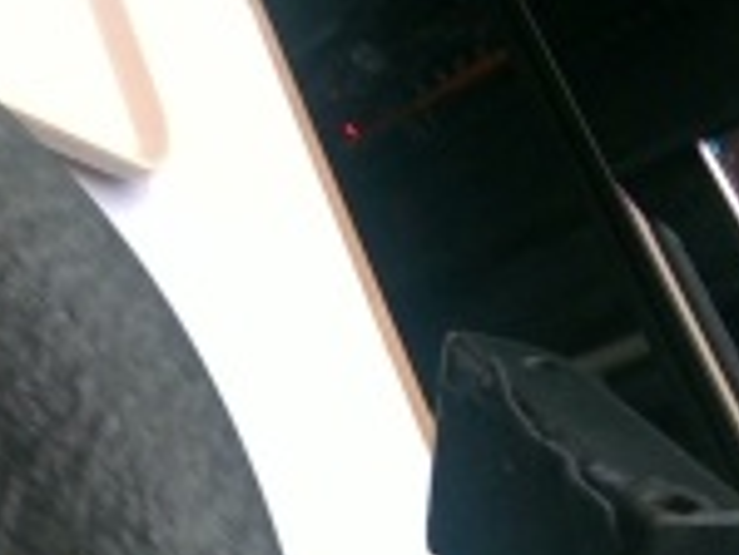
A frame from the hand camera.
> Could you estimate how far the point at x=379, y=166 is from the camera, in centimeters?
The camera is 222.6 cm from the point at x=379, y=166.
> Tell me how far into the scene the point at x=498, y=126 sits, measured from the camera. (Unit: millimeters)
Approximately 2159 mm.
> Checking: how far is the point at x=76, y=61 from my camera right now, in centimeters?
The point at x=76, y=61 sits about 33.6 cm away.
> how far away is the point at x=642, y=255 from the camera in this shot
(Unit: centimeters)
Its depth is about 130.0 cm.
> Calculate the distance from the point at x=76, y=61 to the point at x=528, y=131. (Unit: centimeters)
I'd say 184.5 cm.
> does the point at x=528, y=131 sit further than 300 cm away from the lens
No
